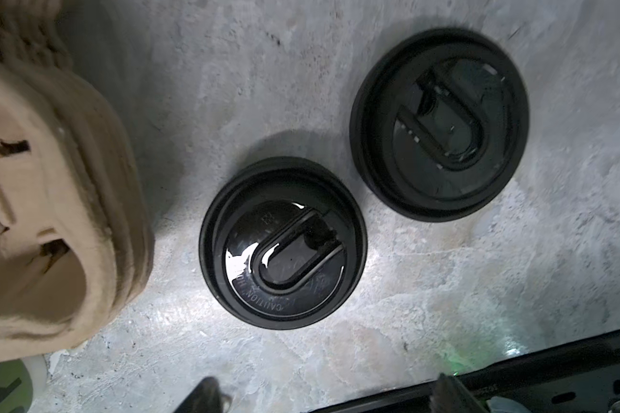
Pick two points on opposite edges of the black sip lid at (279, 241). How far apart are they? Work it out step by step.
Physical size ~ 8.3 cm
Edge pixels: (227, 184), (338, 306)
Apparent size = sqrt((338 - 227)**2 + (306 - 184)**2) = 165 px
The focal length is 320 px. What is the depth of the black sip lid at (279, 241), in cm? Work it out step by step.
Depth = focal length * physical size / apparent size = 320 * 8.3 / 165 = 16.1 cm
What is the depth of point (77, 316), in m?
0.12
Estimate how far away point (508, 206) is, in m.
0.19
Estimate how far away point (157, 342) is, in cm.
20.7
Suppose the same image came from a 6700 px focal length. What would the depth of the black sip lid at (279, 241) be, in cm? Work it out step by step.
Depth = focal length * physical size / apparent size = 6700 * 8.3 / 165 = 337.0 cm
